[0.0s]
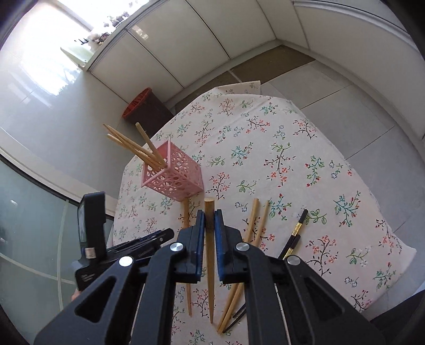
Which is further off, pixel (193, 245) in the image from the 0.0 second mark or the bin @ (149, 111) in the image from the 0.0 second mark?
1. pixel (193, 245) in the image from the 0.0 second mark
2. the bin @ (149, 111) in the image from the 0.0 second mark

2

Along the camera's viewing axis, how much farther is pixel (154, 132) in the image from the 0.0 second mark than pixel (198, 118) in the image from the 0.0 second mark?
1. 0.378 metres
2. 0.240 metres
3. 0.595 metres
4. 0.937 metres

3

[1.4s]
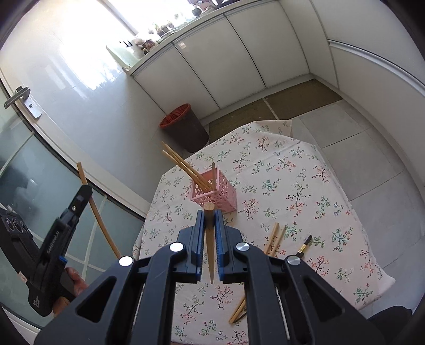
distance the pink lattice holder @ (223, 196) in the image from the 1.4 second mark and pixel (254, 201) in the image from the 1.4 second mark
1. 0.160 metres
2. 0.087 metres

2

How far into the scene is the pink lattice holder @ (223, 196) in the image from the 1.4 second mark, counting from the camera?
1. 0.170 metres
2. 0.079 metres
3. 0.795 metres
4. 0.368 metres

4

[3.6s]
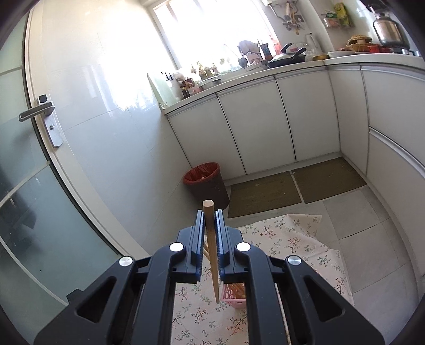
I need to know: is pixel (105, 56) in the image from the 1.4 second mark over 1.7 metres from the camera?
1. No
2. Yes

1

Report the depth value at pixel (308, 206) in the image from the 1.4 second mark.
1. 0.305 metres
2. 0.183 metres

1

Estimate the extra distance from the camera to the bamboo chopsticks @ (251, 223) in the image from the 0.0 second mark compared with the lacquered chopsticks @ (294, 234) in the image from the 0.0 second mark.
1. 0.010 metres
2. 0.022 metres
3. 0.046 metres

3

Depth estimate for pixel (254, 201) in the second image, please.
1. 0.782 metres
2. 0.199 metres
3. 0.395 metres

3

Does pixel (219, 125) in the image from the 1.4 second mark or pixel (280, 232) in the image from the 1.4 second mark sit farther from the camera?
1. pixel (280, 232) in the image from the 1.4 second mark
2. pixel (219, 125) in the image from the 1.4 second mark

2

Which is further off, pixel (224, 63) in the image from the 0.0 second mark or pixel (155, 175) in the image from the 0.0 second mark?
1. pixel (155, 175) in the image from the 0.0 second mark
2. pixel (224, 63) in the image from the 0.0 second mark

2

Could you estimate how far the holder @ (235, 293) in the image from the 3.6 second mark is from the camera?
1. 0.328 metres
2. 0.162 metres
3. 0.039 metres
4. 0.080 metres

1

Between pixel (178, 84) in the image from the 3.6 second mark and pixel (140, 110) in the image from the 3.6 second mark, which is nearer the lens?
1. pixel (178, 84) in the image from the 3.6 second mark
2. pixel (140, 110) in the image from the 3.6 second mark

2

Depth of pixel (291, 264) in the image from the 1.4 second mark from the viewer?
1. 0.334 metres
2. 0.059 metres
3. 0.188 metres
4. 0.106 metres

2

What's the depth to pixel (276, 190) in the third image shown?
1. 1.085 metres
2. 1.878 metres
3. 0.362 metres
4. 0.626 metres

1

